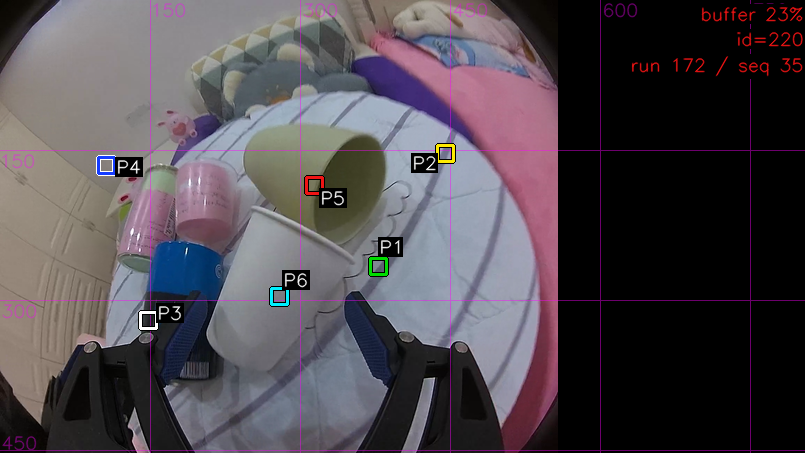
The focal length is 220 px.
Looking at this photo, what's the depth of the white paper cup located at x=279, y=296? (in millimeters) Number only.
106
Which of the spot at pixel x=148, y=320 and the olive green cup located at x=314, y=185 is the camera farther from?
spot at pixel x=148, y=320
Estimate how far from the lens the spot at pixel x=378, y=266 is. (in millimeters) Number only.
137
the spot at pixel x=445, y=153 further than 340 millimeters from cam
no
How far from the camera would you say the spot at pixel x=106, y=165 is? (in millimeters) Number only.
1260
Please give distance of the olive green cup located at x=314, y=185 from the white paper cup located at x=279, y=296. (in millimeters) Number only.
59
